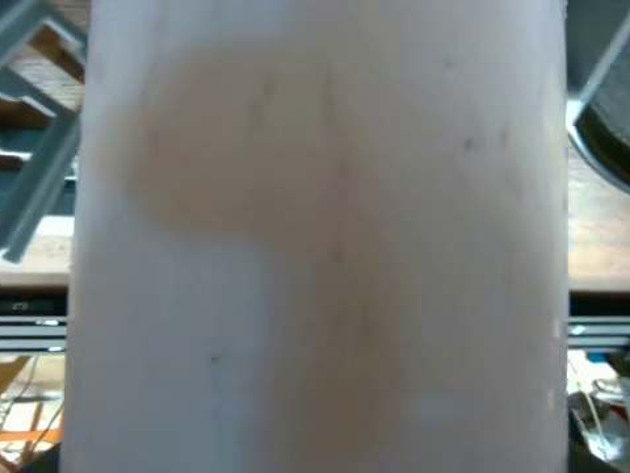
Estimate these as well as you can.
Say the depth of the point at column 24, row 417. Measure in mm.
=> Looks like 2321 millimeters.
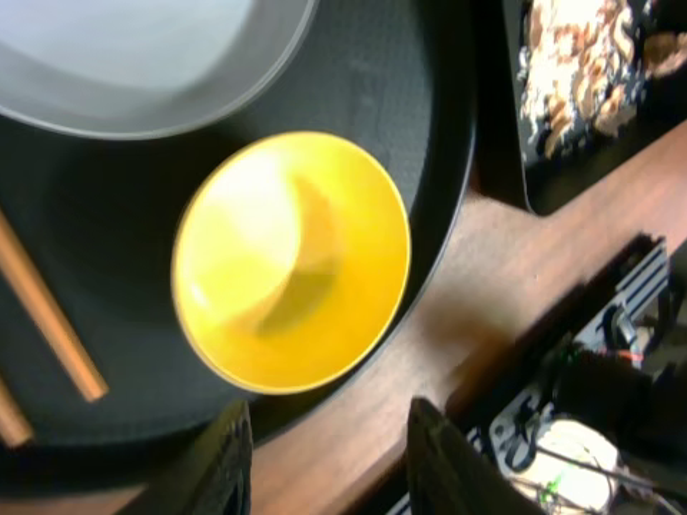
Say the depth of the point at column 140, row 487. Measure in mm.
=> Looks like 220 millimeters.
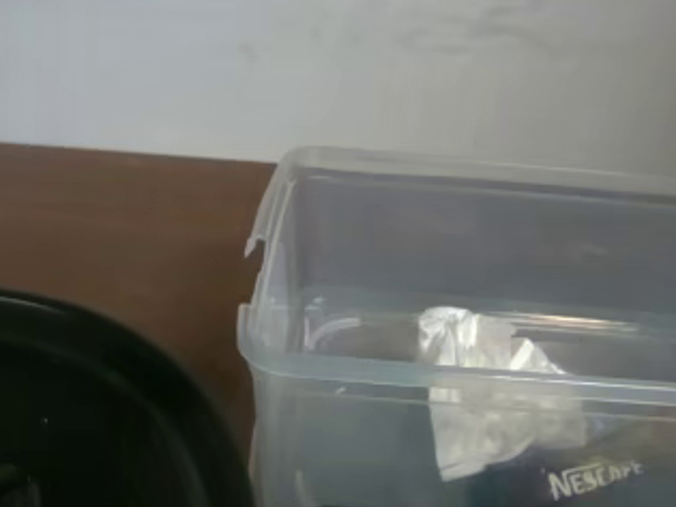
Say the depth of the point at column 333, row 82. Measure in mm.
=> Looks like 592 millimeters.
